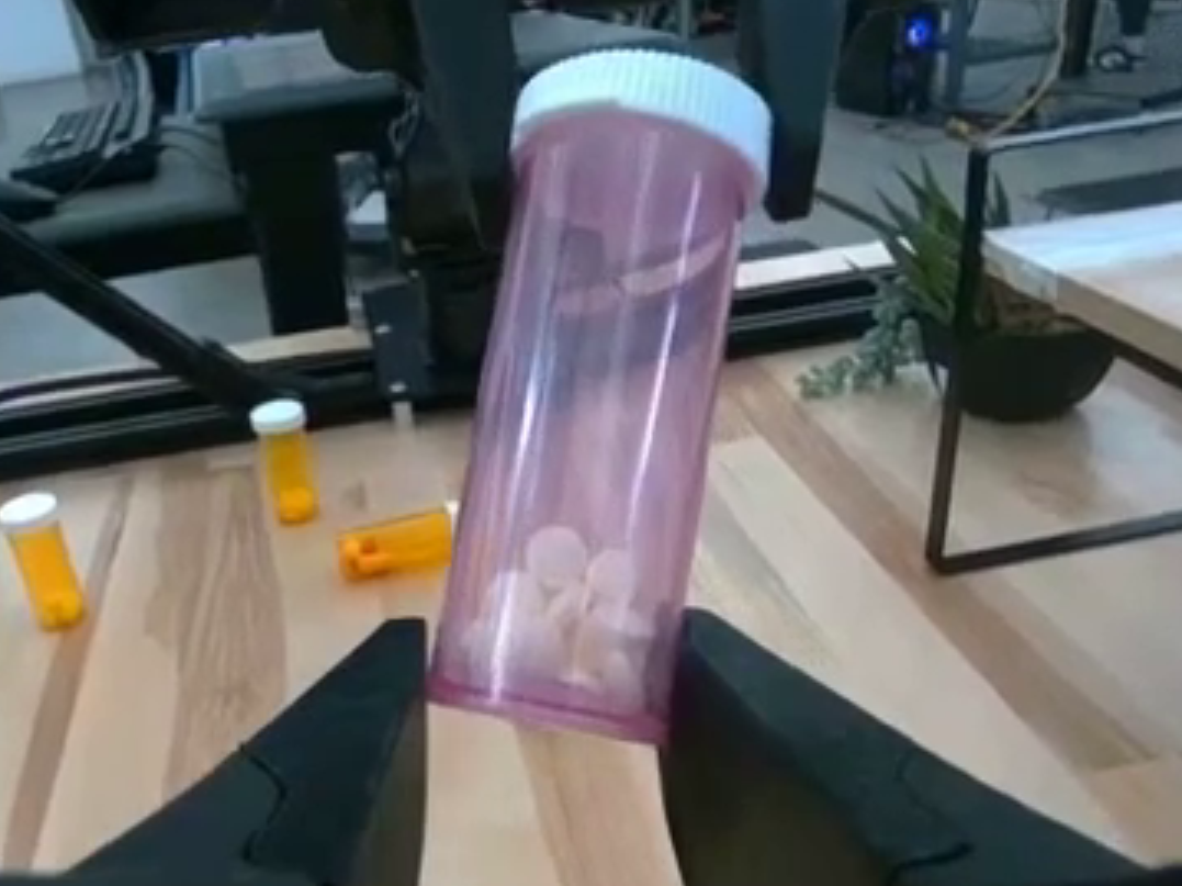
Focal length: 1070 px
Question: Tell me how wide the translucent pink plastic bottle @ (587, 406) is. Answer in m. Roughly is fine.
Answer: Approximately 0.02 m.

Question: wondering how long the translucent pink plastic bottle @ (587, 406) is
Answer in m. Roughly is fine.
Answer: Approximately 0.07 m.

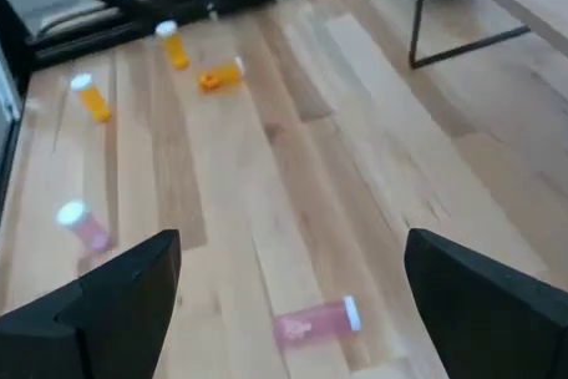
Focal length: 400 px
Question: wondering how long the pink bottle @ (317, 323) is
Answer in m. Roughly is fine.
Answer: Approximately 0.07 m.

